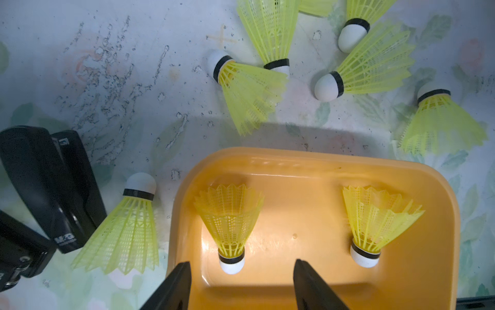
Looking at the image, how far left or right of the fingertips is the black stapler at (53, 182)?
Left: 15.4 cm
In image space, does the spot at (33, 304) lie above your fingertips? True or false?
False
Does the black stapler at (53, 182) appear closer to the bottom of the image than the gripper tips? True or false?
False
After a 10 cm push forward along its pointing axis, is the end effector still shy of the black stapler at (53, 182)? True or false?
False
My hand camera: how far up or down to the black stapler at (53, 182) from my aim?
Up: 1.3 cm
